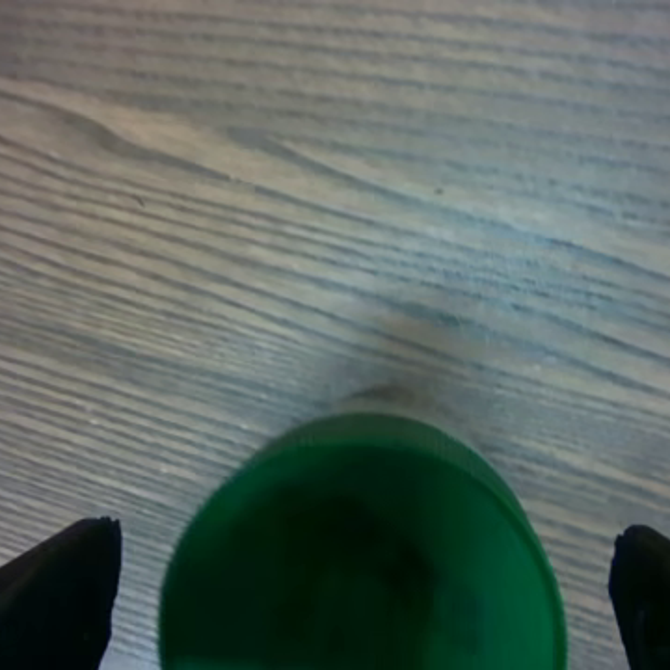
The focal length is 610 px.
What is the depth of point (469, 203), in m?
0.179
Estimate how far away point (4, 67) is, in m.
0.192
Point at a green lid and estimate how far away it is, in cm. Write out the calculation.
Location: (360, 561)
Endpoints: (181, 541), (536, 541)
Span in the image = 536 - 181 = 355 px
Physical span ≈ 5.5 cm
Depth = focal length · physical span / span in the image = 610 · 5.5 / 355 = 9.5 cm
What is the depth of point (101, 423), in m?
0.185
